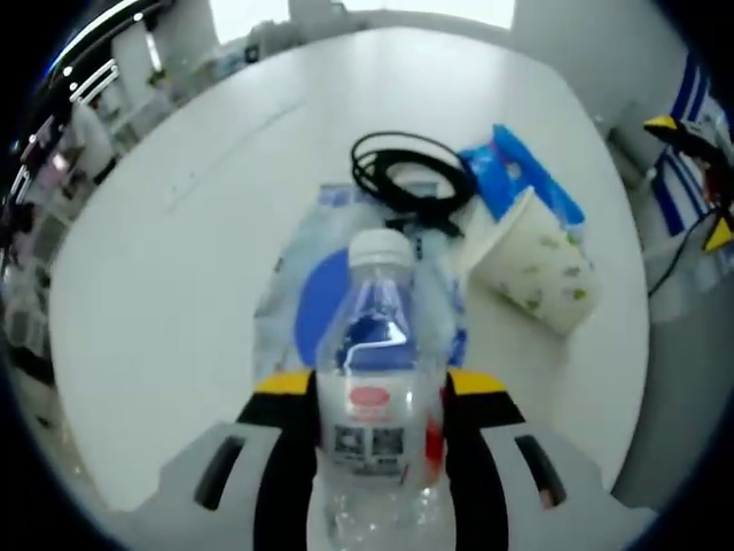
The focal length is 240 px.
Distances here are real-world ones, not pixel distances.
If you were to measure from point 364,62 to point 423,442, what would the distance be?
0.725 meters

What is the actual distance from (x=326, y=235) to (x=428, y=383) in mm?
128

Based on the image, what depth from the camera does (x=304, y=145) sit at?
0.259 metres

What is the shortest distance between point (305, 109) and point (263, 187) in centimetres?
19.0

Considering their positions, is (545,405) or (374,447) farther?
(545,405)

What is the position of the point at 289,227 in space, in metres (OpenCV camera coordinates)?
(-0.074, -0.036, 0.197)

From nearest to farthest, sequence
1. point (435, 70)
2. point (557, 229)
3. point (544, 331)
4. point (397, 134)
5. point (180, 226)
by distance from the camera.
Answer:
point (557, 229)
point (544, 331)
point (180, 226)
point (397, 134)
point (435, 70)

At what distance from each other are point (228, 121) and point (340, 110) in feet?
0.750

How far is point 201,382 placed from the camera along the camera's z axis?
134 millimetres

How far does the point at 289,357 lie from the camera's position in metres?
0.133

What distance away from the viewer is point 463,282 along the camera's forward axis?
169 mm

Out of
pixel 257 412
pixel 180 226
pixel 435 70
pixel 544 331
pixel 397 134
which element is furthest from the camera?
pixel 435 70

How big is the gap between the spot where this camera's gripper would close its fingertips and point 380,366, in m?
0.047

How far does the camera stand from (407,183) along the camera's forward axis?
0.712 feet

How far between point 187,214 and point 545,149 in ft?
1.599

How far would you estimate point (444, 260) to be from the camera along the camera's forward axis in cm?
17.1

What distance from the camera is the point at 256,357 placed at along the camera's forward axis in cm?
13.1

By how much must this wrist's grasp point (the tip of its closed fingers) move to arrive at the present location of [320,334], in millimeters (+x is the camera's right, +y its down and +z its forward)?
(-30, -12, 15)

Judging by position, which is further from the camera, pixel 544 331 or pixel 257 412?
pixel 544 331

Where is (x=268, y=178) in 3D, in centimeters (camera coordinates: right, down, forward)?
(-11.5, -9.8, 23.1)

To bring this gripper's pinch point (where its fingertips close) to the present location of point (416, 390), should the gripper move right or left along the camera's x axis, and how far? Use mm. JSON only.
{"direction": "right", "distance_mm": 17}

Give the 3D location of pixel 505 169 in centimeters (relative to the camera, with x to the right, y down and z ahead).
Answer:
(12.8, -9.9, 20.2)

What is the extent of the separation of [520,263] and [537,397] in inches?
3.85

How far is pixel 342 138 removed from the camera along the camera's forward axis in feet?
0.857

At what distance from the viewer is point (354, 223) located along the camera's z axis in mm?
180

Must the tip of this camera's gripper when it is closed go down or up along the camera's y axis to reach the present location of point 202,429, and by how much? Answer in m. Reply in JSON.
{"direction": "down", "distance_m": 0.068}

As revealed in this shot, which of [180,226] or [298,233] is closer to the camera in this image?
[298,233]
